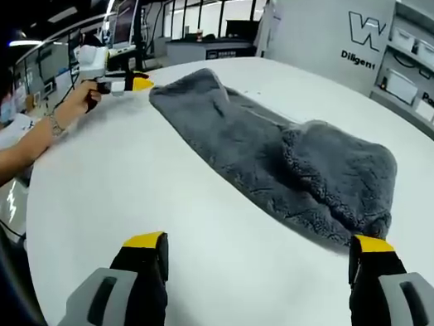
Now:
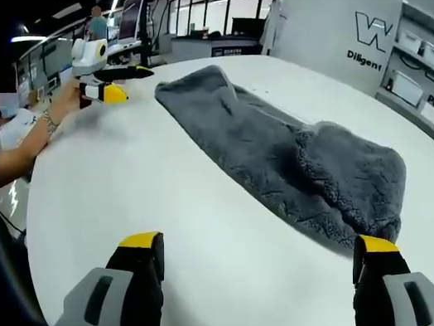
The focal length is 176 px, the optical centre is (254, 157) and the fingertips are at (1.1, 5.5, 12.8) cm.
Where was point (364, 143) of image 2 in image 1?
[355, 140]
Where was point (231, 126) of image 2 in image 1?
[223, 127]
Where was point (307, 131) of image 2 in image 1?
[294, 130]
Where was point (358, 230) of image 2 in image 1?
[347, 225]
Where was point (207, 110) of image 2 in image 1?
[199, 112]
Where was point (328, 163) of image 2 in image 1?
[316, 160]
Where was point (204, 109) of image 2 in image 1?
[197, 112]
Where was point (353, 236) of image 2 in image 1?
[342, 232]
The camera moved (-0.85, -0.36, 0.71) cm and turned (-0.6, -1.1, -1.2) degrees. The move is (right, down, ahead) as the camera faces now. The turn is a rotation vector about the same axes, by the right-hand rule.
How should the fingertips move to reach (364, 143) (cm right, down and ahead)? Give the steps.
Same point in image 1: (355, 140)
Lens distortion: too large to triangulate
Depth ≈ 25.0 cm
Right of the camera ≈ 18.2 cm
Down from the camera ≈ -2.4 cm
From the fingertips = (right, down, depth) − fingertips = (18.2, -2.4, 25.0) − (1.1, 5.5, 12.8) = (17.1, -7.9, 12.2) cm
Between the fingers? no
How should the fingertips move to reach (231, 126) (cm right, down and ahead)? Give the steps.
Same point in image 1: (223, 127)
Lens distortion: small
Without the rotation = (223, 127) rotated by (0.6, 1.1, 1.2) degrees = (227, 125)
Parallax in x = 227 − 231 = -4 px, too small to triangulate
Depth ≈ 26.8 cm
Right of the camera = (x − centre x) × depth / focal length = (231 − 254) × 26.8 / 176 = -3.5 cm
Down from the camera = (y − centre y) × depth / focal length = (126 − 157) × 26.8 / 176 = -4.7 cm
From the fingertips = (right, down, depth) − fingertips = (-3.5, -4.7, 26.8) − (1.1, 5.5, 12.8) = (-4.6, -10.2, 14.0) cm
Between the fingers? no
